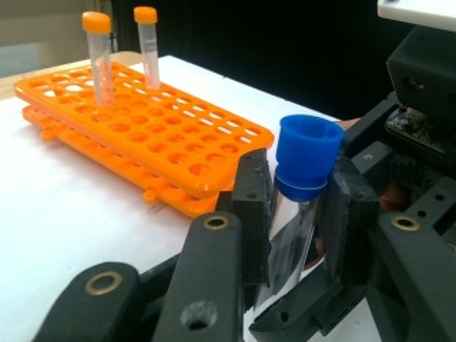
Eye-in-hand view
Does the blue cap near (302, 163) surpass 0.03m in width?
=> No.
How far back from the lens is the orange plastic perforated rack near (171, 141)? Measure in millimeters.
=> The distance between the lens and the orange plastic perforated rack near (171, 141) is 286mm.
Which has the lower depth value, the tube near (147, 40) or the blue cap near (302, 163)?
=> Comparing the tube near (147, 40) with the blue cap near (302, 163), the nearer to the camera is the blue cap.
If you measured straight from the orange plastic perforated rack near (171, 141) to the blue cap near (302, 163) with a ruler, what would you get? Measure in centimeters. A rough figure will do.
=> The blue cap near (302, 163) lies at a distance from the orange plastic perforated rack near (171, 141) of about 22cm.
